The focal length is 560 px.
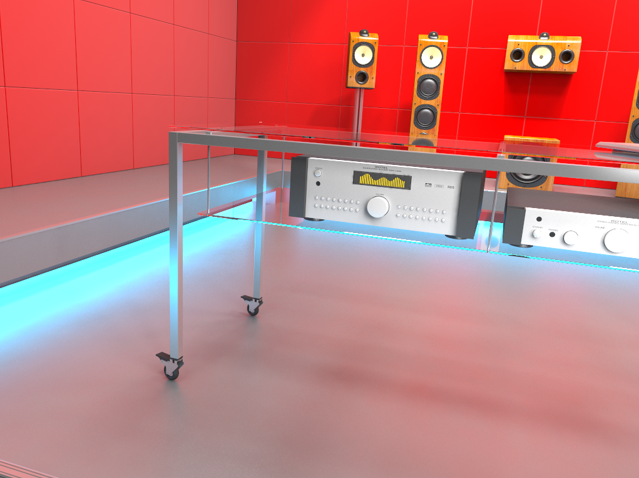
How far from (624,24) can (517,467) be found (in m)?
3.85

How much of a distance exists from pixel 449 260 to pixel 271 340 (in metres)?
1.40

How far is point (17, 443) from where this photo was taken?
4.00ft

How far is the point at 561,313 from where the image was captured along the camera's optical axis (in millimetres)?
2219

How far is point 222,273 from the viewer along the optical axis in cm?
248

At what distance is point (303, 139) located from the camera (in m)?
4.93

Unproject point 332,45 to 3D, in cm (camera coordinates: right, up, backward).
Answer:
(11, 163, -467)

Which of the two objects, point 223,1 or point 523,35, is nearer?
point 523,35

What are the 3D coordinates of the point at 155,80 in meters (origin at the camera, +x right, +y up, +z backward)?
(-1.15, 1.11, -3.89)

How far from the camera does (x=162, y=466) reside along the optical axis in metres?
1.17

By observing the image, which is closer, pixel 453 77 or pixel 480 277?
pixel 480 277

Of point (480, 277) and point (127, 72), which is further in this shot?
point (127, 72)

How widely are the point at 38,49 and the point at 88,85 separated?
1.31ft

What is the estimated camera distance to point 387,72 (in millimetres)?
4582

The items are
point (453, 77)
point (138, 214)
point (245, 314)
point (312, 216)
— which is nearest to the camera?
point (312, 216)

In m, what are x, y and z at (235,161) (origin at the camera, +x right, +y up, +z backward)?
(-0.70, 0.64, -4.60)

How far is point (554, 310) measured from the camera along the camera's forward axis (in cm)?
226

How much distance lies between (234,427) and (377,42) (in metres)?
3.38

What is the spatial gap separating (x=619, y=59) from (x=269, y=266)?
124 inches

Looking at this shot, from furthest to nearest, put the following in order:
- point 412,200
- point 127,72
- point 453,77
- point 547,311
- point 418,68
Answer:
point 453,77
point 418,68
point 127,72
point 547,311
point 412,200

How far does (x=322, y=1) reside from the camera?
4628mm

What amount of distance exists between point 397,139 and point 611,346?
120cm

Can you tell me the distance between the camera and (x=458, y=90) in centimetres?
443
